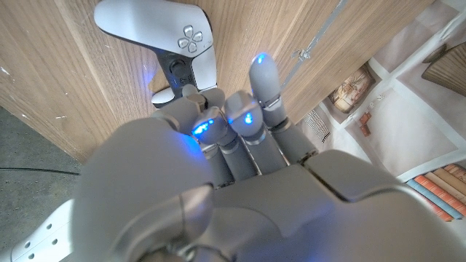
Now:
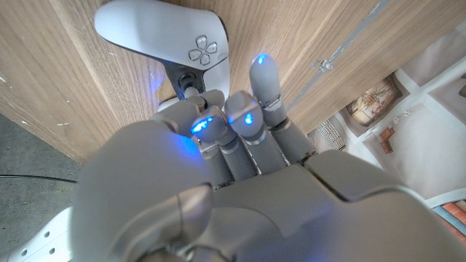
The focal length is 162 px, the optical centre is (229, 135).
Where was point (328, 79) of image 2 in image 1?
[307, 69]
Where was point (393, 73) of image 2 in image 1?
[367, 62]
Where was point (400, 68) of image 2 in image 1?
[372, 57]
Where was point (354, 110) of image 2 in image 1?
[335, 98]
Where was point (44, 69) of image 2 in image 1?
[46, 62]
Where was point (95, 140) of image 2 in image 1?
[91, 133]
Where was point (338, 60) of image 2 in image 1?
[315, 50]
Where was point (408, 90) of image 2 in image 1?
[380, 77]
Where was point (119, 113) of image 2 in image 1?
[114, 105]
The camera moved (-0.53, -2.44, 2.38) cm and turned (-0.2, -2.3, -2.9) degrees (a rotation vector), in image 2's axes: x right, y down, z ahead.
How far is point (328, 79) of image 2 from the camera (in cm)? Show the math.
Same point in image 1: (307, 69)
Lens distortion: small, but non-square pixels can throw off triangulation
Depth by eye ≈ 34.9 cm
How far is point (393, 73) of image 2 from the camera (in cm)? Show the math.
Same point in image 1: (367, 62)
Lens distortion: small, but non-square pixels can throw off triangulation
Depth by eye ≈ 42.0 cm
